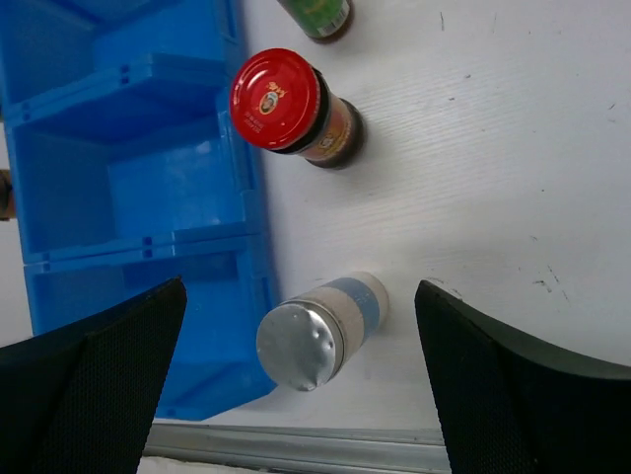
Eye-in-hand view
Question: I need the width of the red-lidded jar at column 286, row 111. I need it in cm. Answer in a sentence.
Answer: Measured across, the red-lidded jar at column 286, row 111 comes to 6.0 cm.

Question: I want to know how far the red-lidded jar at column 286, row 111 is from the camera. I need it in cm. Answer in a sentence.
Answer: As far as I can tell, the red-lidded jar at column 286, row 111 is 25.4 cm from the camera.

Question: What's the depth to the blue bin at column 215, row 375? I need it in cm. Answer in a sentence.
Answer: The z-distance from the camera to the blue bin at column 215, row 375 is 40.2 cm.

Question: What's the distance between the blue bin at column 215, row 375 and the red-lidded jar at column 286, row 111? I need it in cm. Answer in a sentence.
Answer: The Euclidean distance from the blue bin at column 215, row 375 to the red-lidded jar at column 286, row 111 measures 28.3 cm.

